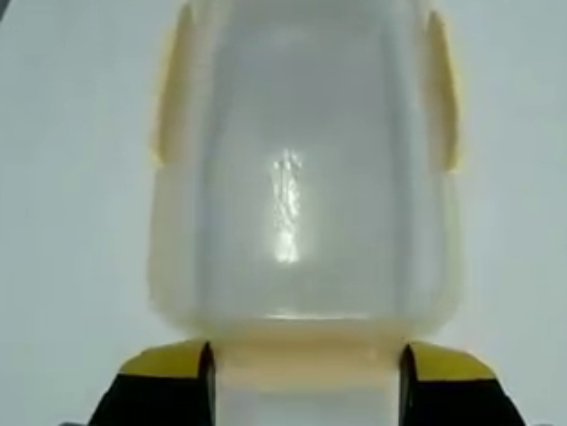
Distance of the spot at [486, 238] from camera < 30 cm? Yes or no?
yes
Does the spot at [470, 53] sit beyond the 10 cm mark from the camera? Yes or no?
yes
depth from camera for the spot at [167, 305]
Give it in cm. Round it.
19 cm
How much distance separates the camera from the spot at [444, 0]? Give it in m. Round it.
0.23 m
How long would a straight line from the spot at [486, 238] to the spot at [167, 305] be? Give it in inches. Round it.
7 in
